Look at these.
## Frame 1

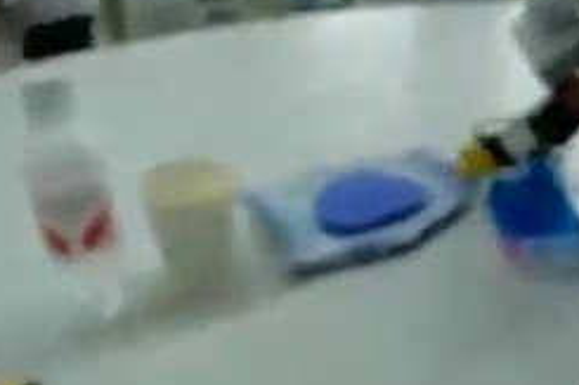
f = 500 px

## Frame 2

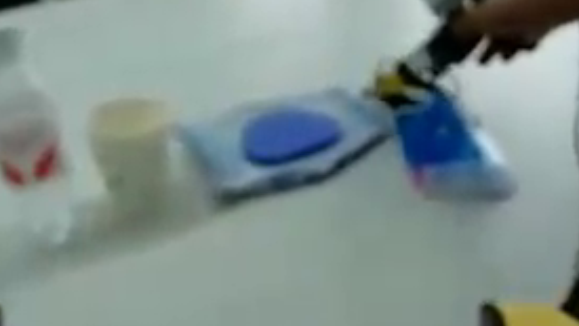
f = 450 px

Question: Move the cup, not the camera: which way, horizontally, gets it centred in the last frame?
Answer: Right.

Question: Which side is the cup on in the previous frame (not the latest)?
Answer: Left.

